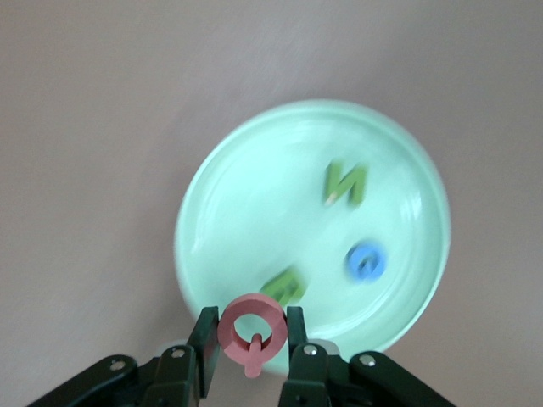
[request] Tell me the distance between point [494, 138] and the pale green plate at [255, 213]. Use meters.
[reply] 0.200 m
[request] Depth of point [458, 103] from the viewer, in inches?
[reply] 10.1 in
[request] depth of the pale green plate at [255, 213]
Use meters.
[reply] 0.252 m
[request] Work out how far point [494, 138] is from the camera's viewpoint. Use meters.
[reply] 0.262 m
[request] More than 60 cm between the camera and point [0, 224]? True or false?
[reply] false
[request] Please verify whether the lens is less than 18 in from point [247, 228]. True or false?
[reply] true
